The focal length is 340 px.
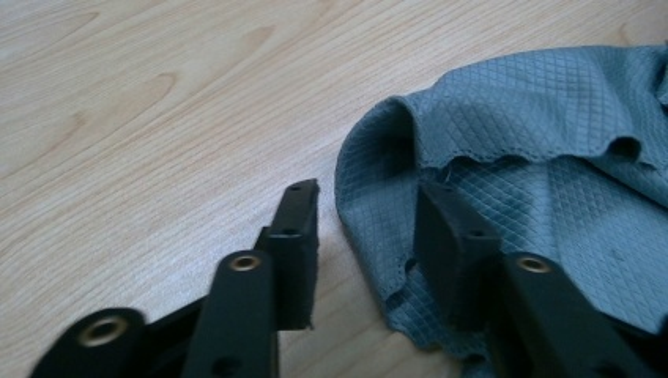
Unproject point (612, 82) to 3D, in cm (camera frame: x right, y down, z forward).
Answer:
(8.9, -3.4, 10.8)

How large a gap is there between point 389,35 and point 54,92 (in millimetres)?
154

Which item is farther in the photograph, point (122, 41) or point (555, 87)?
point (122, 41)

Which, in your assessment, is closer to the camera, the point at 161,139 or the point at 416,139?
the point at 416,139

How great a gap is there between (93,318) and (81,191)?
92mm

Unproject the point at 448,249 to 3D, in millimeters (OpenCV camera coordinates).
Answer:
(25, 13, 75)

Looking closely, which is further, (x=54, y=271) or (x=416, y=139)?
(x=54, y=271)

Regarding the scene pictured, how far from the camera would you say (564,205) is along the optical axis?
110 millimetres

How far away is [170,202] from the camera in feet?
0.41

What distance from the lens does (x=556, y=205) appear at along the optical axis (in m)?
0.11

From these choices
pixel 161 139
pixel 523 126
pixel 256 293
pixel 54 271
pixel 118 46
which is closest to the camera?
pixel 256 293

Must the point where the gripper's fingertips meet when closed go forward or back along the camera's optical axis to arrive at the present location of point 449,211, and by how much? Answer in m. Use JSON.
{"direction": "back", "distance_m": 0.034}

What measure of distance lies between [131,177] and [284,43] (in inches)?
3.50

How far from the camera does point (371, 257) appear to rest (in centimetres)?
10.1

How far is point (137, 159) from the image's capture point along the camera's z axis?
0.14 m

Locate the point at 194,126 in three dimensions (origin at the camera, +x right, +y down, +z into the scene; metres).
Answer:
(-0.057, -0.026, 0.141)

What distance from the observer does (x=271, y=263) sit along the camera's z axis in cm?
7.0

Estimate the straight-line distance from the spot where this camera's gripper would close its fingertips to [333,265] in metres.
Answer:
0.02

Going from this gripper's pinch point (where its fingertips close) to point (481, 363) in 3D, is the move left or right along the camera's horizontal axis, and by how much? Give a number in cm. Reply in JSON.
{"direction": "right", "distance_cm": 2.6}

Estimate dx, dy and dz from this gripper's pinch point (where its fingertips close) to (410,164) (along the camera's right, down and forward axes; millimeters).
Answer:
(14, -14, -3)

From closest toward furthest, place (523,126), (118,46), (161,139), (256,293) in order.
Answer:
(256,293), (523,126), (161,139), (118,46)

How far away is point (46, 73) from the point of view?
0.514 feet

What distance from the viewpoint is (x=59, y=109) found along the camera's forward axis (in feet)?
0.48

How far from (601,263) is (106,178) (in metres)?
0.17

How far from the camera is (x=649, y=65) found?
0.443 feet

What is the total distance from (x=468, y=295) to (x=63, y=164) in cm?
15.4

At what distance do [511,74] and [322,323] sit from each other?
9.7 cm
